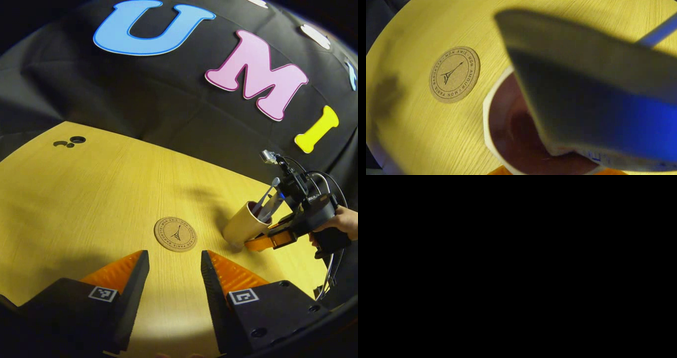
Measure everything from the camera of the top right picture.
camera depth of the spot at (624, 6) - 18.7 cm
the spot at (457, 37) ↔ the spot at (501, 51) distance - 9.3 cm
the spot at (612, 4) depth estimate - 19.2 cm
